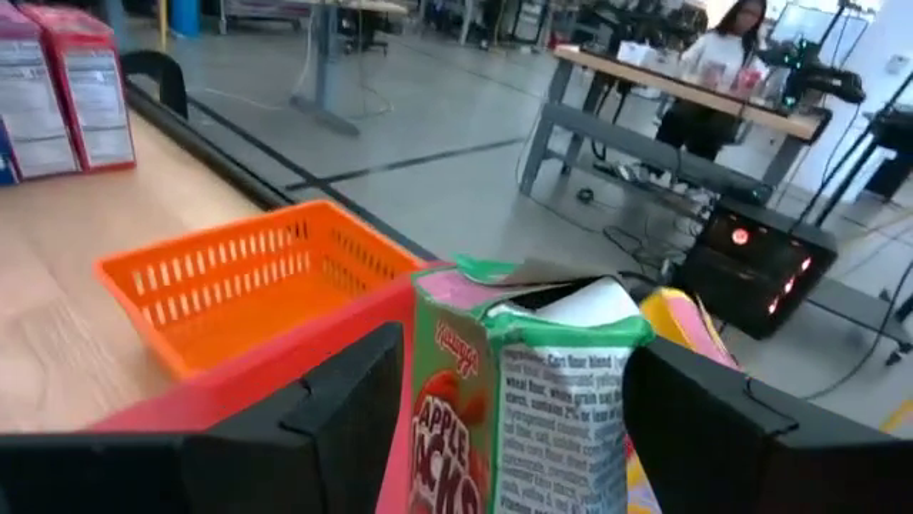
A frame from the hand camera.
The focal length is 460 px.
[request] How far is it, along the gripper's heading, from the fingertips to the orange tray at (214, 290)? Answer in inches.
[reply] About 6.9 in
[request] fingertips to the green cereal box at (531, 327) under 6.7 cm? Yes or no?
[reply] Yes
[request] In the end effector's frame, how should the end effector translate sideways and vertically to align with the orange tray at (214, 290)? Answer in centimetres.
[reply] Left 16.9 cm, down 6.7 cm
